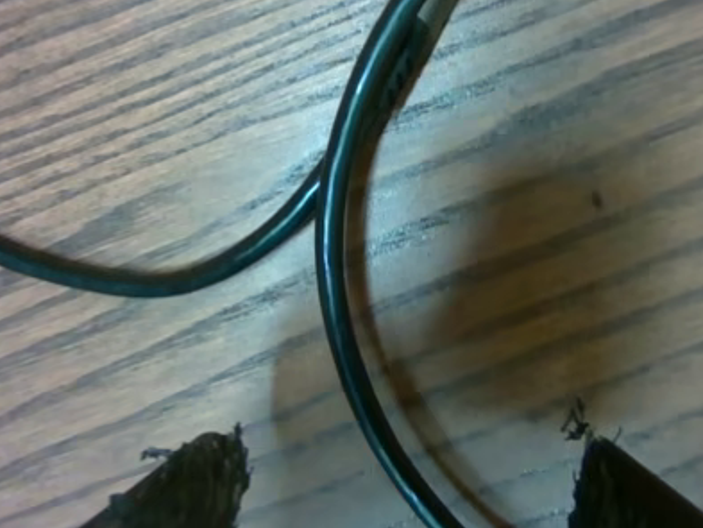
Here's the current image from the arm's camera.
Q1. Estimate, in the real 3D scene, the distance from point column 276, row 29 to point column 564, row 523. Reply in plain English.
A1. Point column 564, row 523 lies at a distance from point column 276, row 29 of about 111 millimeters.

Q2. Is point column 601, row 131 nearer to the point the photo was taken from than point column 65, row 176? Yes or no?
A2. Yes.

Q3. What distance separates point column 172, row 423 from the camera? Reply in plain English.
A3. Point column 172, row 423 appears at a camera distance of 125 millimeters.

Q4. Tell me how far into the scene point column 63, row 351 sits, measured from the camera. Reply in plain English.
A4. By my estimate, point column 63, row 351 is 128 millimeters from the camera.

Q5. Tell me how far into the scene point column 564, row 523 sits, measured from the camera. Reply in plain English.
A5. Measured from the camera, point column 564, row 523 is 112 millimeters away.

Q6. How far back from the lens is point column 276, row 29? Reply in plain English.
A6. Seen from the camera, point column 276, row 29 lies at a depth of 110 millimeters.

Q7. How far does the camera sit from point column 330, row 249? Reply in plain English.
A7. The distance from the camera to point column 330, row 249 comes out to 105 millimeters.

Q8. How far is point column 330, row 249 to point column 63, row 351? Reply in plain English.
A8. Point column 330, row 249 and point column 63, row 351 are 64 millimeters apart.

